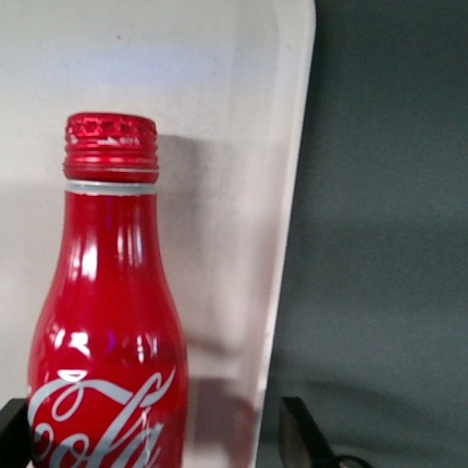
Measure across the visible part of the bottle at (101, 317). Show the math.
Real span: about 4.2 cm
Endpoints: (39, 317), (177, 317)
Span in pixels = 177 - 39 = 138 px
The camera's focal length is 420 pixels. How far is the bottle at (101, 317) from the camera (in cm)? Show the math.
Distance from the camera = focal length * real span / span in pixels = 420 * 4.2 / 138 = 12.8 cm
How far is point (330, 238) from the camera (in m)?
0.160
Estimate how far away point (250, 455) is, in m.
0.173
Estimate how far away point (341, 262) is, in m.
0.161
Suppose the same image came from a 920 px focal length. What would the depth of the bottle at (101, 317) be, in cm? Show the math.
Distance from the camera = focal length * real span / span in pixels = 920 * 4.2 / 138 = 28.0 cm
